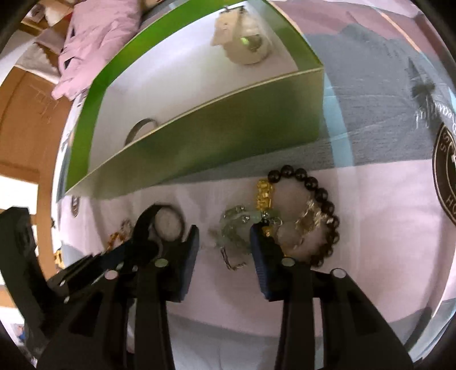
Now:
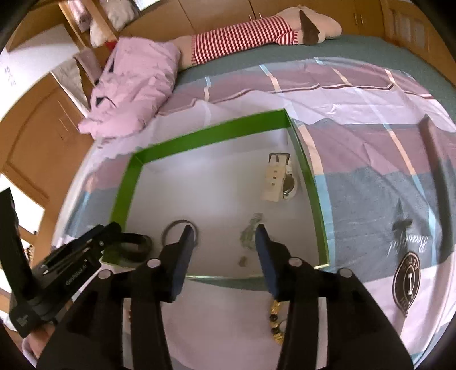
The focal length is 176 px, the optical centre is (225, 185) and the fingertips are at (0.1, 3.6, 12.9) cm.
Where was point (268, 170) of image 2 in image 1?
[218, 21]
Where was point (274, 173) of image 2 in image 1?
[225, 21]
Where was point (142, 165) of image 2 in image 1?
[106, 89]
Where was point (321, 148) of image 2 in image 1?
[295, 17]
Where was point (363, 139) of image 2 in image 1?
[348, 10]
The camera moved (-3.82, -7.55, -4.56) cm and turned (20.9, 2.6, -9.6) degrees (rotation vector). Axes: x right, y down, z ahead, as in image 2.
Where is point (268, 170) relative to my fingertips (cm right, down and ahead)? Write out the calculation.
Same point in image 1: (218, 21)
Lens distortion: too large to triangulate
Estimated depth ≈ 18.6 cm
Right of the camera ≈ 4.7 cm
Down from the camera ≈ -1.6 cm
From the fingertips = (right, down, depth) − fingertips = (4.7, -1.6, 18.6) − (0.1, 3.6, 12.9) = (4.6, -5.2, 5.7) cm
If I closed now, would that point be between the fingertips? no
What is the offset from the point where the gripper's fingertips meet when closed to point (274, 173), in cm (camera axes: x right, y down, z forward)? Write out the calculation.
Same point in image 1: (225, 21)
Lens distortion: too large to triangulate
Estimated depth ≈ 18.1 cm
Right of the camera ≈ 5.2 cm
Down from the camera ≈ -1.3 cm
From the fingertips = (right, down, depth) − fingertips = (5.2, -1.3, 18.1) − (0.1, 3.6, 12.9) = (5.1, -4.9, 5.2) cm
If I closed now, would that point be between the fingertips? no
